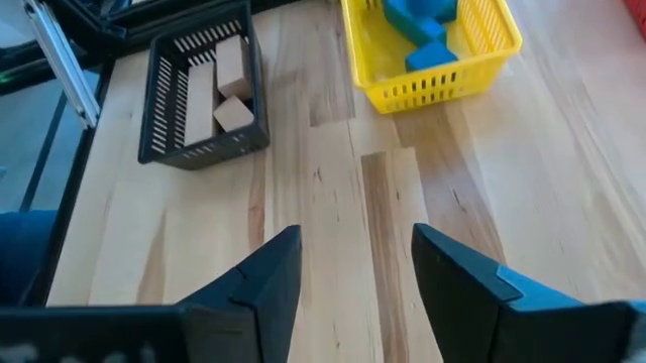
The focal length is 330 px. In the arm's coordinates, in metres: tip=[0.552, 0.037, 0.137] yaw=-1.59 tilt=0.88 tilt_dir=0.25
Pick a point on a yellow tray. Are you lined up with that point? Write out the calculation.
Yellow tray: at (486, 40)
Going straight down, the gripper lands at: (404, 297)
Error right in the image ≈ 0.085 m
Error up in the image ≈ 0.187 m
Image right, in the arm's axes = (cos(yaw), sin(yaw)) = (cos(-1.59), sin(-1.59)) = (-0.019, -1.000)
Image up, in the arm's axes = (-sin(yaw), cos(yaw)) = (1.000, -0.019)
Move = error right × image right + error up × image up = 0.085 × (-0.019, -1.000) + 0.187 × (1.000, -0.019) = (0.185, -0.089) m
New position = tip + move = (0.552, 0.037) + (0.185, -0.089) = (0.737, -0.052) m
Length of the move = √(0.185² + (-0.089)²) = 0.205 m
Lined up (within 0.02 m)? 0.205 ≥ 0.02, so no
